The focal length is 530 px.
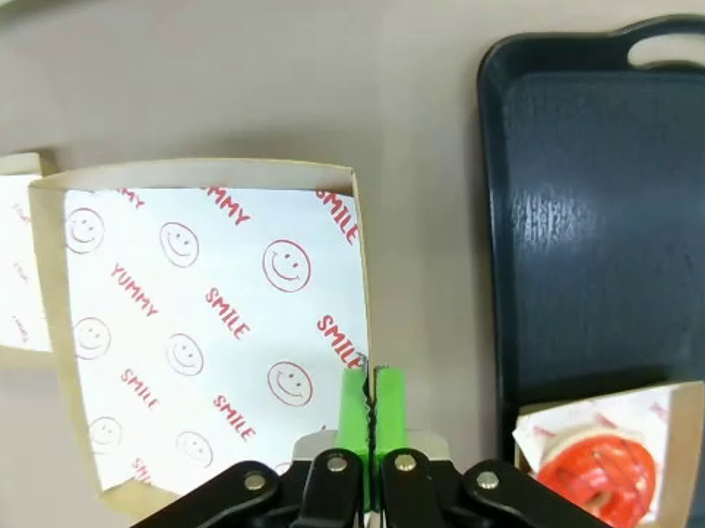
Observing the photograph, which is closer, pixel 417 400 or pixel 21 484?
pixel 417 400

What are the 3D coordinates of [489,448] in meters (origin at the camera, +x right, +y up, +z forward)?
(0.093, -0.126, 0.340)

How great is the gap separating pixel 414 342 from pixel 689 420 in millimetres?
196

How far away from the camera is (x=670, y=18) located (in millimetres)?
249

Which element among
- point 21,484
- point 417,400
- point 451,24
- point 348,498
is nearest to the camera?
point 348,498

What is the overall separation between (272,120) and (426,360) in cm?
17.7

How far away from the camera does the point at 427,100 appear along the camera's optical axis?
0.304 m

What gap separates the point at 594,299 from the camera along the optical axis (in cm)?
31.1

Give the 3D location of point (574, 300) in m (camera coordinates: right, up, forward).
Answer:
(0.138, -0.023, 0.312)

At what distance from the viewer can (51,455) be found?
0.368 metres

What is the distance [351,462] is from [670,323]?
0.974 feet

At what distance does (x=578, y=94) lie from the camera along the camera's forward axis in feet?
0.957

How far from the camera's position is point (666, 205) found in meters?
0.298

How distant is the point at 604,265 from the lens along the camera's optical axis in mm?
307

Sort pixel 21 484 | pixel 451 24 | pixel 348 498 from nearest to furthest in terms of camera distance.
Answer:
pixel 348 498, pixel 451 24, pixel 21 484

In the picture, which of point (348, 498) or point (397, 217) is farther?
point (397, 217)

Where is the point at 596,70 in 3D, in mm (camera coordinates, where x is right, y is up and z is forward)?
(149, 118, 287)

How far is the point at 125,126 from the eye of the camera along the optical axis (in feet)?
1.045

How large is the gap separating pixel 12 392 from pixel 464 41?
423 millimetres

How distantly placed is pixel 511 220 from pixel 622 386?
0.141 meters

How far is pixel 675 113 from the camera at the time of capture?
28.8 centimetres

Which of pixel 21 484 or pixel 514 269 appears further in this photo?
pixel 21 484

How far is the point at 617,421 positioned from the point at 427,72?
0.250 meters
